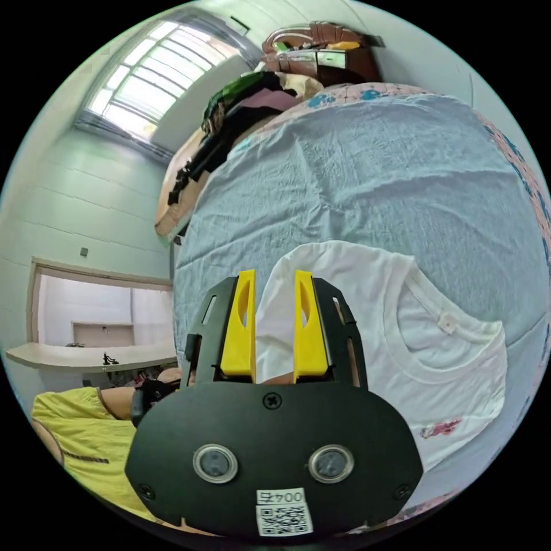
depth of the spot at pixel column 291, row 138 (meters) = 0.308
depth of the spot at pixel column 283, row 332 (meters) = 0.265
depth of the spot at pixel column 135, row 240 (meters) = 1.889
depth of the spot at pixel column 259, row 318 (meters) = 0.291
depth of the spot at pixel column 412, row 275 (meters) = 0.175
